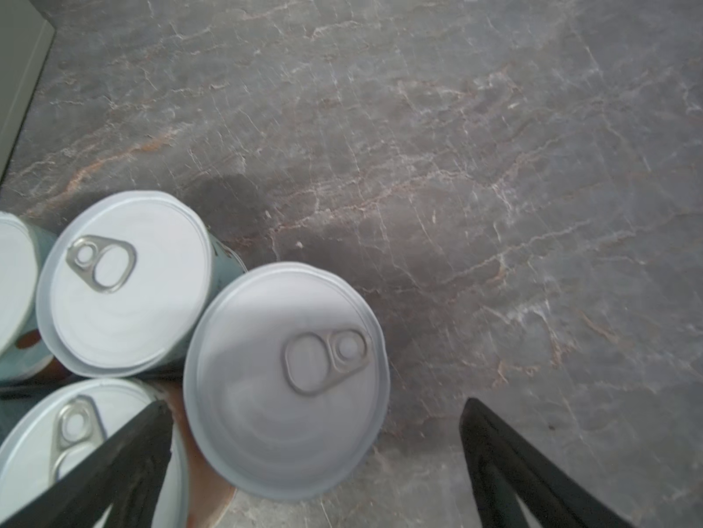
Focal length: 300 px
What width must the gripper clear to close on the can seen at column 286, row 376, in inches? 2.9in.
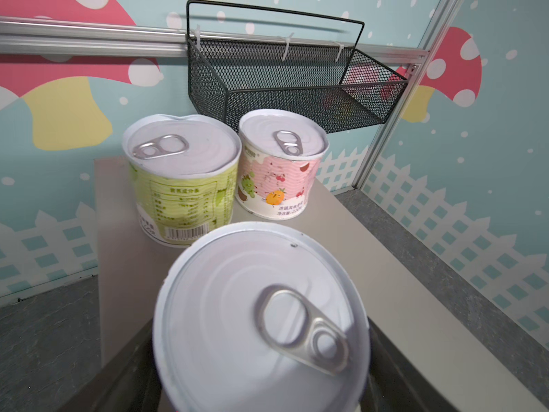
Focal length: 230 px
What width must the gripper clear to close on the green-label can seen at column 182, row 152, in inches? 2.5in.
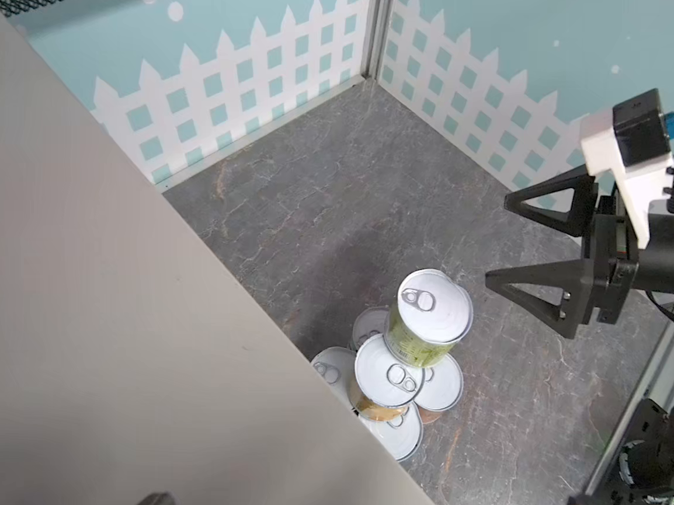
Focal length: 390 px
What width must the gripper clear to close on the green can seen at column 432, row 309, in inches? 3.6in.
